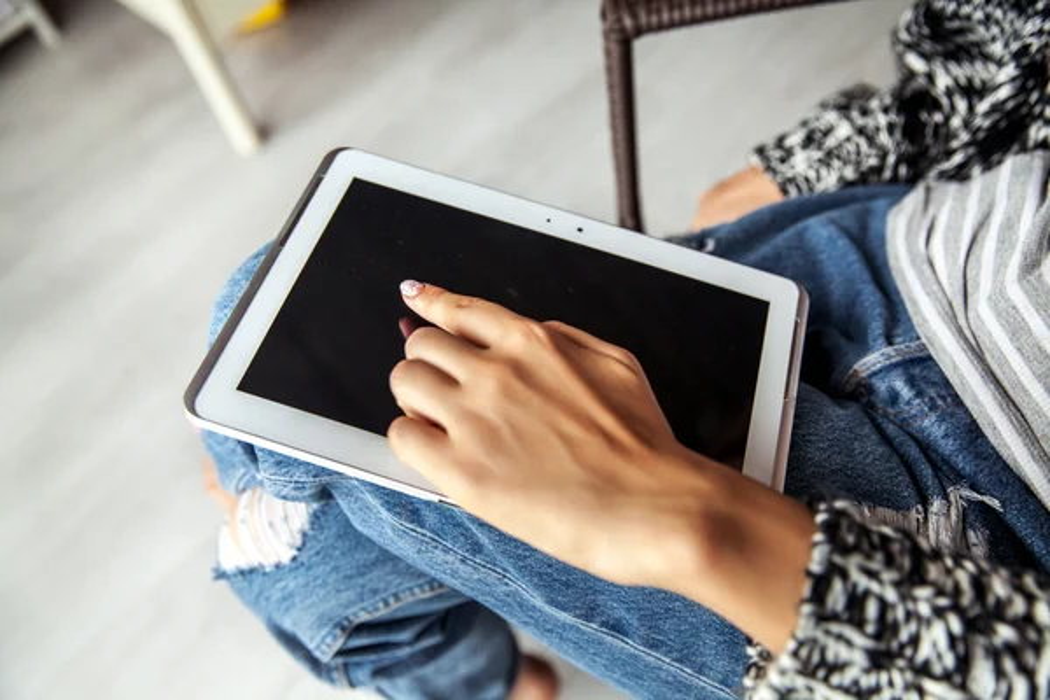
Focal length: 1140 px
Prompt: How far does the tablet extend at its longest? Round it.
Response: 25 centimetres.

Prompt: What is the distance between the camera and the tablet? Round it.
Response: 52 centimetres.

